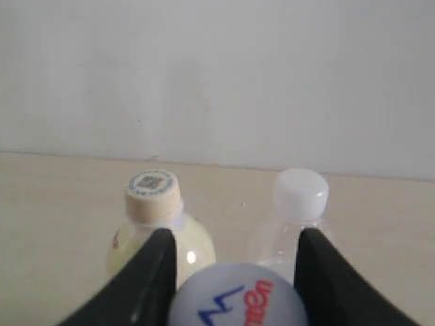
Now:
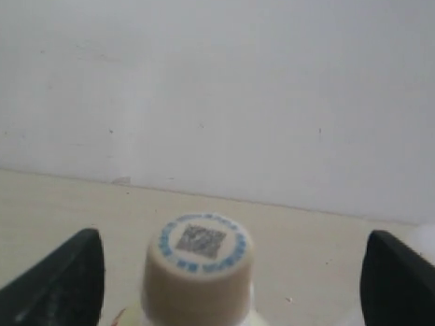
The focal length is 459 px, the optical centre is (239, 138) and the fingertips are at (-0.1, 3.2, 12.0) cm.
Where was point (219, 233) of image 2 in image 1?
[159, 178]
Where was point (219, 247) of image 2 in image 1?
[158, 184]
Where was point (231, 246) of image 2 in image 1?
[163, 184]
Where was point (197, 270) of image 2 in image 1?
[145, 194]
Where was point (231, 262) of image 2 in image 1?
[162, 190]
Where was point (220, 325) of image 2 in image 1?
[161, 221]
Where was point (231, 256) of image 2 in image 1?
[163, 188]
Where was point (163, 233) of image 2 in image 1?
[131, 180]
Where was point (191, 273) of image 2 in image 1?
[142, 196]
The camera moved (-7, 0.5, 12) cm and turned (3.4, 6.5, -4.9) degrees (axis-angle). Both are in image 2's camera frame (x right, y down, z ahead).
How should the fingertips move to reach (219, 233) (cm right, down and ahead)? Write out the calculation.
Match in image 1: (159, 178)
Lens distortion: small
Corrected for the turn = (159, 178) rotated by (-3.4, -6.5, 4.9) degrees = (99, 198)
Disparity in x = 99 - 219 = -120 px
Pixels from centre = 99 - 239 = -140 px
Depth = (focal length * move right - pixels from centre * move ahead) / disparity = (459 * (-7) - (-140) * 12) / (-120) = (-3213 - (-1680)) / (-120) = -1533 / (-120) = 12.8 cm
Right of the camera = (x - centre x) * depth / focal length = (219 - 239) * 12.8 / 459 = -0.6 cm
Down from the camera = (y - centre y) * depth / focal length = (233 - 138) * 12.8 / 459 = 2.6 cm
From the fingertips = (right, down, depth) - fingertips = (-0.6, 2.6, 12.8) - (-0.1, 3.2, 12.0) = (-0.5, -0.6, 0.8) cm
Between the fingers? maybe
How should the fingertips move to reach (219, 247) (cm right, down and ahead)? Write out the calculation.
Match in image 1: (158, 184)
Lens distortion: small
Corrected for the turn = (158, 184) rotated by (-3.4, -6.5, 4.9) degrees = (97, 204)
Disparity in x = 97 - 219 = -122 px
Pixels from centre = 97 - 239 = -142 px
Depth = (focal length * move right - pixels from centre * move ahead) / disparity = (459 * (-7) - (-142) * 12) / (-122) = (-3213 - (-1704)) / (-122) = -1509 / (-122) = 12.4 cm
Right of the camera = (x - centre x) * depth / focal length = (219 - 239) * 12.4 / 459 = -0.5 cm
Down from the camera = (y - centre y) * depth / focal length = (247 - 138) * 12.4 / 459 = 2.9 cm
From the fingertips = (right, down, depth) - fingertips = (-0.5, 2.9, 12.4) - (-0.1, 3.2, 12.0) = (-0.4, -0.3, 0.4) cm
Between the fingers? yes
